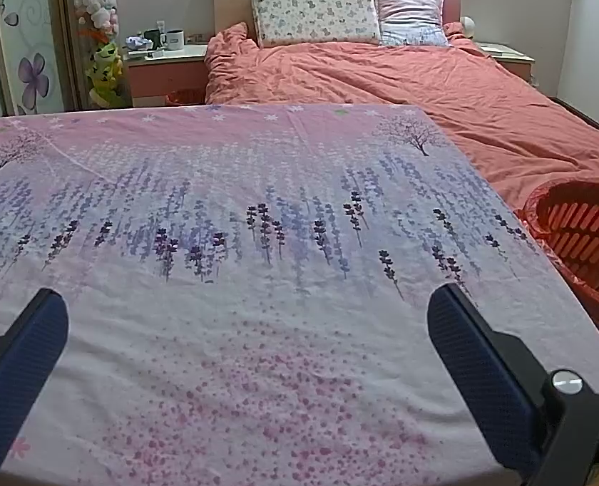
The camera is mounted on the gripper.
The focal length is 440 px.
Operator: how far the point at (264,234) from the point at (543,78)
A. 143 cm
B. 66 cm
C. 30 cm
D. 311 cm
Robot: D
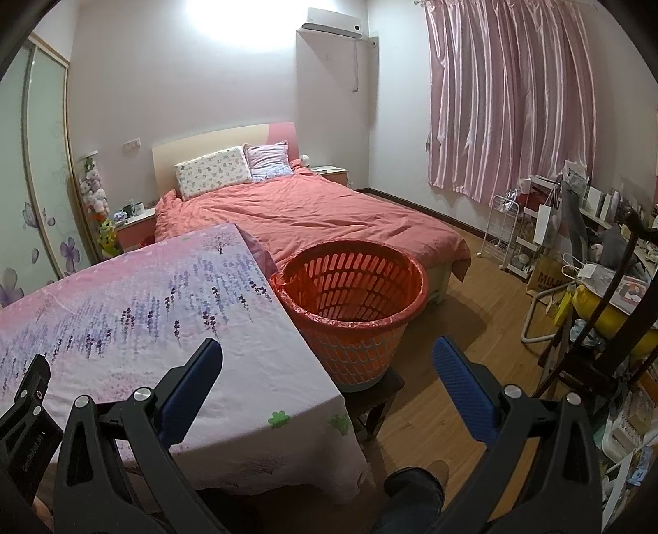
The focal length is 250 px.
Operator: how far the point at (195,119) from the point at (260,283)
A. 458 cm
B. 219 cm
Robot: B
